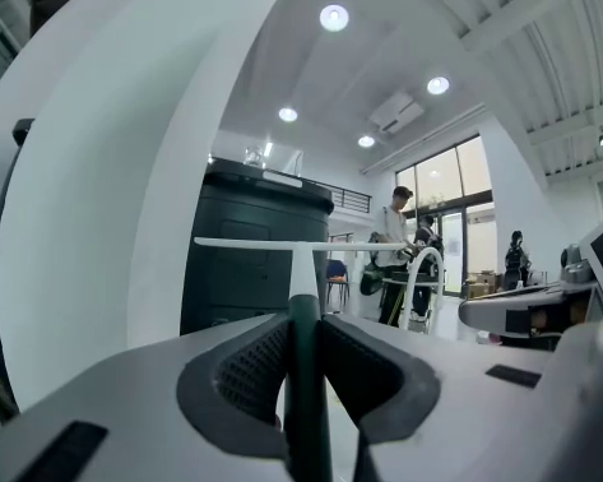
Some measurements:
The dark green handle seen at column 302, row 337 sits 0.1 m from the camera.
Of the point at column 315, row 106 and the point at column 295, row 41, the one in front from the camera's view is the point at column 295, row 41.
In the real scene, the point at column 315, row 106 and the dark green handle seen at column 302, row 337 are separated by 6.3 m, point to point.
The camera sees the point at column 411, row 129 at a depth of 5.0 m.
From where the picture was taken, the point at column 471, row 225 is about 4.2 m away.
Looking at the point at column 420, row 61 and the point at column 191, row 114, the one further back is the point at column 420, row 61.
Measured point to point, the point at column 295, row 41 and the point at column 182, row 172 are 5.2 m apart.
